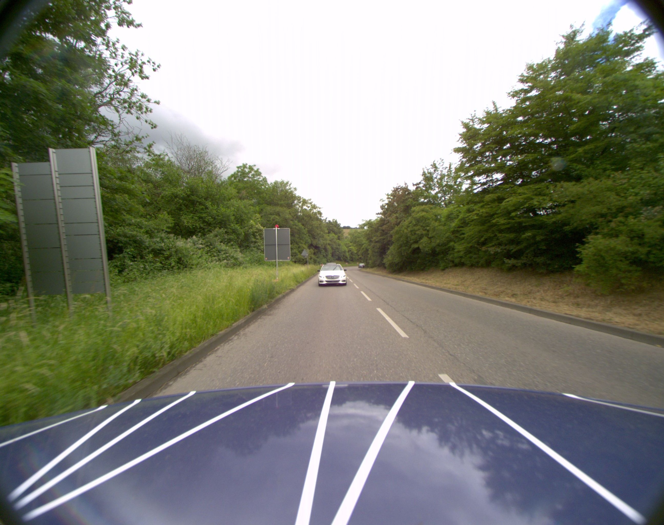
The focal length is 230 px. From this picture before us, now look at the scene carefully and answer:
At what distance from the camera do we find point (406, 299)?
390 inches

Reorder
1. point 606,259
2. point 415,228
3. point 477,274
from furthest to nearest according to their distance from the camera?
point 415,228, point 477,274, point 606,259

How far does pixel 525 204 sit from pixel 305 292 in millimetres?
10248

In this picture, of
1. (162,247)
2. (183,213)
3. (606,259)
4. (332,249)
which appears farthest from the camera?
(332,249)

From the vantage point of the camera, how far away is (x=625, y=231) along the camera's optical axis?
5.94 metres

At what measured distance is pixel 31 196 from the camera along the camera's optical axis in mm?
3969

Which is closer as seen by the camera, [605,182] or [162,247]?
[605,182]

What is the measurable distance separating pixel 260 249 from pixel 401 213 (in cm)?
2032

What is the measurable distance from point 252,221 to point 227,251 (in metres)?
11.8

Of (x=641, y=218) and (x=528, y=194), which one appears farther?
(x=528, y=194)

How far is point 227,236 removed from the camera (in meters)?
23.4

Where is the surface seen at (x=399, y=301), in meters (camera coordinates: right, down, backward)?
(2.68, 1.47, -9.47)

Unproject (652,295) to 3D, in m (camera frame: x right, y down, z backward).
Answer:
(7.60, 0.72, -5.55)

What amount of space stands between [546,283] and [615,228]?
3037mm

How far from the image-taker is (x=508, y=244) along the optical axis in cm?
988

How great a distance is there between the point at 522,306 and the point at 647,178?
4210 millimetres

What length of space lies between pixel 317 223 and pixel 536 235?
144ft

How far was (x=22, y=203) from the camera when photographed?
156 inches

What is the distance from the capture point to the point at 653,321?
4.88 meters

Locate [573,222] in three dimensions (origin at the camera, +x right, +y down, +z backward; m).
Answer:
(7.52, -1.33, -7.29)

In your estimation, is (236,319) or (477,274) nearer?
(236,319)

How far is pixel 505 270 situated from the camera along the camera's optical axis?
405 inches

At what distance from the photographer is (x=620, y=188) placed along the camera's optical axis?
641cm
